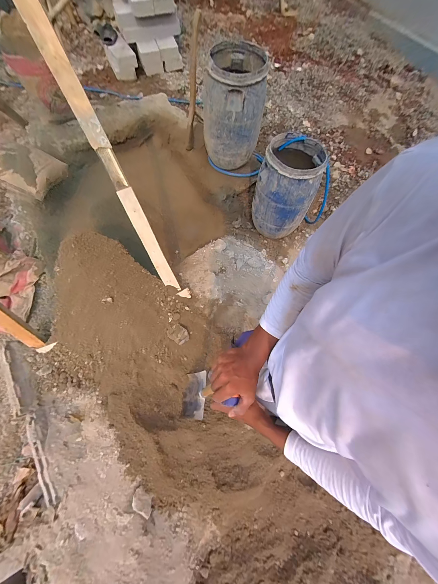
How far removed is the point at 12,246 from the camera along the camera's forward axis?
1654 millimetres

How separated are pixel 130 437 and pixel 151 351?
44.4 cm

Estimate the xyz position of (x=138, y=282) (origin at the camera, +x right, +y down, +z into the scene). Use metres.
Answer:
(-0.450, -0.053, 1.210)

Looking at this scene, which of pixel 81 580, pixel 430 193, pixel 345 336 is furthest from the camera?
pixel 81 580

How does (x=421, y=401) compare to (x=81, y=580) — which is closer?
(x=421, y=401)

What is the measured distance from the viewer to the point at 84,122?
84.0 cm

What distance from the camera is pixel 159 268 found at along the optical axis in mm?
1227

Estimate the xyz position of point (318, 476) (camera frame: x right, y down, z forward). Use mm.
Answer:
(180, 335, 394)

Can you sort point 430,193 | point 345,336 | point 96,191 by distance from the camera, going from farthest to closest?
point 96,191 → point 345,336 → point 430,193

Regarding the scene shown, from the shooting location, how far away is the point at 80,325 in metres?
1.218

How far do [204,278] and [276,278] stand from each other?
0.546m

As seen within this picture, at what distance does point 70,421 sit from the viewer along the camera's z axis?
1.160 m

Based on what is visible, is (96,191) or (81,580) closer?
(81,580)

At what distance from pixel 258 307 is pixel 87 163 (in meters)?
1.884

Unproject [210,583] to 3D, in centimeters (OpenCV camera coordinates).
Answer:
(-4.2, 148.9, 111.2)

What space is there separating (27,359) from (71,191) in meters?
1.459

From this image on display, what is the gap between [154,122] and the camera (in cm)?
196.8

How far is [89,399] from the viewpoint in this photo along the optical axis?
4.007 ft

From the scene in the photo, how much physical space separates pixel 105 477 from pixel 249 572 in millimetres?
941

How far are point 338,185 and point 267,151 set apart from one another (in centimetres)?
113.7

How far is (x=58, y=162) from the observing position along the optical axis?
1.616 metres

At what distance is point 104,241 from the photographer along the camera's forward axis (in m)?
1.121
